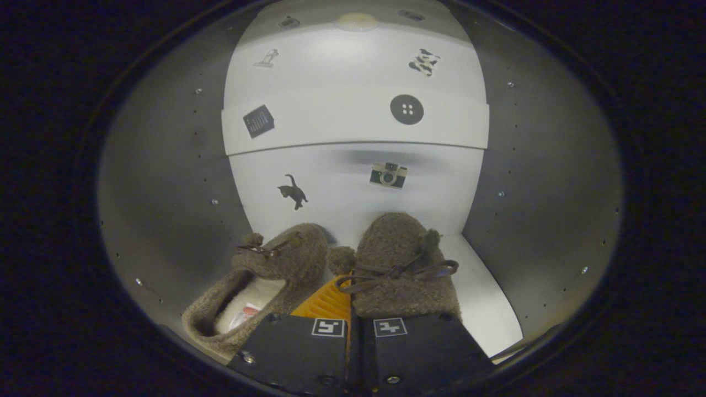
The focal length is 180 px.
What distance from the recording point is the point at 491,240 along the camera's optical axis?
197 millimetres

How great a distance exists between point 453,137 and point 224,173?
1.002 feet

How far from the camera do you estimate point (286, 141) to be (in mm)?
186

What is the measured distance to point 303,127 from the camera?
0.179m

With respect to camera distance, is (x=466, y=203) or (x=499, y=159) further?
(x=466, y=203)

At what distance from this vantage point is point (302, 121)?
0.175 metres

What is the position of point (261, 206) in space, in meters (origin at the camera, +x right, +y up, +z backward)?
(-0.144, -0.010, -0.237)

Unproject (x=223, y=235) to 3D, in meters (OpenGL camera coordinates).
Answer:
(-0.182, -0.054, -0.184)

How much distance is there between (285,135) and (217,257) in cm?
19.7

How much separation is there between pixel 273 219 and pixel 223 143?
0.152 metres

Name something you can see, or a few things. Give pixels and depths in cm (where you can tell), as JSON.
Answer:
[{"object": "back panel", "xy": [353, 182], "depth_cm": 22.2}, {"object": "cabinet floor", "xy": [485, 298]}]

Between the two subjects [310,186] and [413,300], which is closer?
[413,300]

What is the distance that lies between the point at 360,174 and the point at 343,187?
0.030 metres

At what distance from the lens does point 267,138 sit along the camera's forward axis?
18.1 cm

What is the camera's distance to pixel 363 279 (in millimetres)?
114

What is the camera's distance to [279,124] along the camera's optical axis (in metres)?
0.174

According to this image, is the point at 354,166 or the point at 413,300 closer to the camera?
the point at 413,300

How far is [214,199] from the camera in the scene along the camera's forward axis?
169 mm
